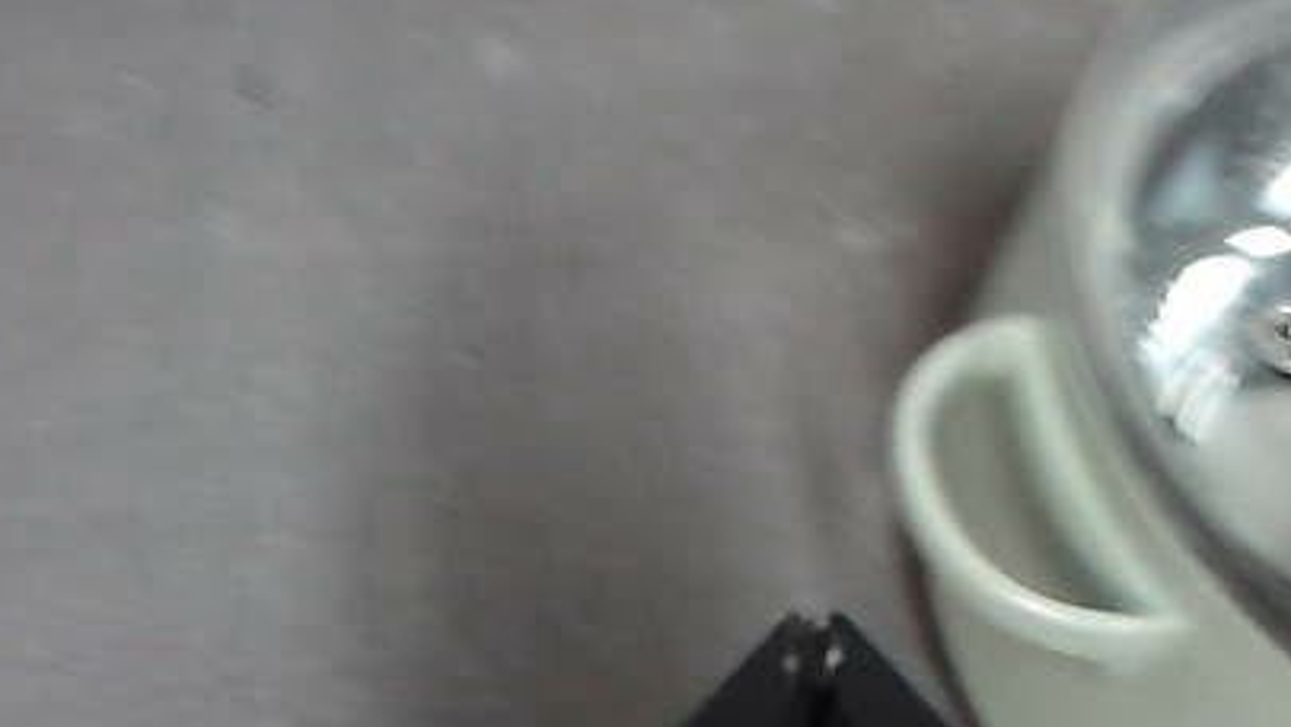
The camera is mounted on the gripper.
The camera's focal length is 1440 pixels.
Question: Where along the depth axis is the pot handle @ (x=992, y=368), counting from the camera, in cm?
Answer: about 29.2 centimeters

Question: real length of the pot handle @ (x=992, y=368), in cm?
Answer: about 6.6 centimeters

